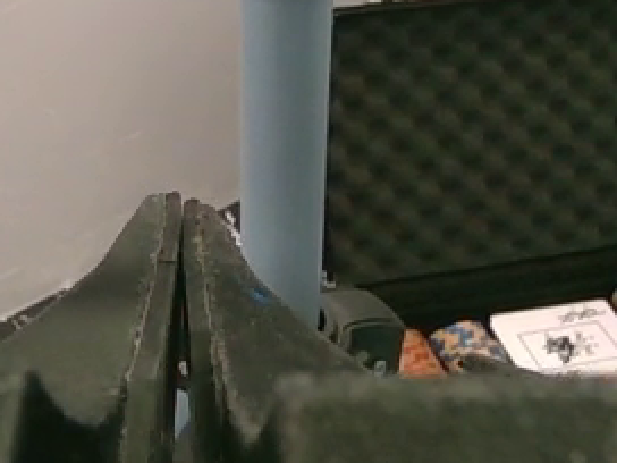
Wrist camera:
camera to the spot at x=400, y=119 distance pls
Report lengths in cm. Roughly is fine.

Approximately 64 cm

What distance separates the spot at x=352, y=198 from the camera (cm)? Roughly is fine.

Approximately 64 cm

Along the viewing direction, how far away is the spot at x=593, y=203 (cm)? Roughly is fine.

Approximately 69 cm

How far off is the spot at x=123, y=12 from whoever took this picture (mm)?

Approximately 640 mm

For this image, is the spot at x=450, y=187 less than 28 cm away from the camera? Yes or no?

No

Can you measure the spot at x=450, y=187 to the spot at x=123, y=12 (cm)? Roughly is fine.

Approximately 27 cm

